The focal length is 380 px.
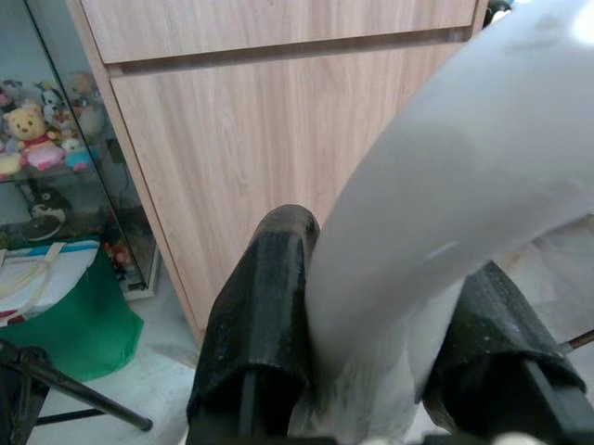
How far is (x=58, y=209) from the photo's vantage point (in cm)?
102.9

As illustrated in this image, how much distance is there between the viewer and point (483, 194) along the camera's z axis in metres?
0.058

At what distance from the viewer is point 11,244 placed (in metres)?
0.916

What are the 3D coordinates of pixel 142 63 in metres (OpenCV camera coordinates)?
(-0.213, -0.207, 0.506)

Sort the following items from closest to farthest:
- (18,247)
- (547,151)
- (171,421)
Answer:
1. (547,151)
2. (171,421)
3. (18,247)

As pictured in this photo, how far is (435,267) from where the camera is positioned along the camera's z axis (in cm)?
6.3

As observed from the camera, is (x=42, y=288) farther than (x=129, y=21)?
Yes

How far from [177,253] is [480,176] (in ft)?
2.332

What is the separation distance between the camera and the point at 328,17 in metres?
0.517

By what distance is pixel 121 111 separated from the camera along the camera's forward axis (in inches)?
21.08

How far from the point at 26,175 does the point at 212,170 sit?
0.486 metres

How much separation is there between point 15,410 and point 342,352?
495 mm

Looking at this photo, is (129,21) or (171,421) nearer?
(129,21)

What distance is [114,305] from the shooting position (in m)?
0.892

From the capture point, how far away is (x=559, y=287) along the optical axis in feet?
3.337

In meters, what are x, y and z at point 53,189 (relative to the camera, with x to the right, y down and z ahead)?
(-0.673, -0.074, 1.021)

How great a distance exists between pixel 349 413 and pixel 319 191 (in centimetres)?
63.6

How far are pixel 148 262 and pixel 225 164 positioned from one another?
58.7 cm

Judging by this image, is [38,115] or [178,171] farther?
[38,115]

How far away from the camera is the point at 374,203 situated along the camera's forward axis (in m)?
0.066

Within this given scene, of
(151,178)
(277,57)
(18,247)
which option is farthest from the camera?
(18,247)

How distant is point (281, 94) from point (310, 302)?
1.774ft

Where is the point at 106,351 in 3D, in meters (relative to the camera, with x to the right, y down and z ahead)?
(-0.438, 0.305, 0.846)
